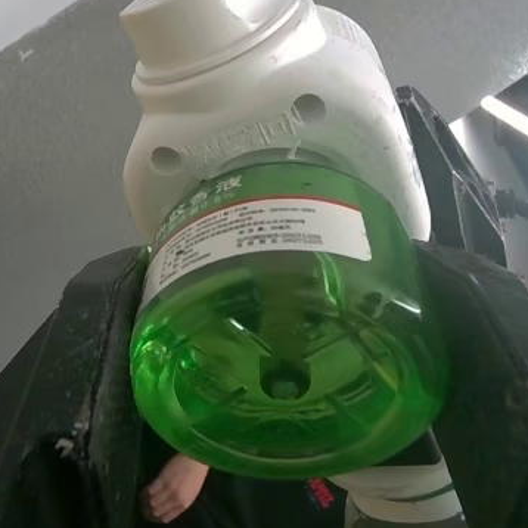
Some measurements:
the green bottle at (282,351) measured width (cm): 3.7
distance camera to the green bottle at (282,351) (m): 0.074
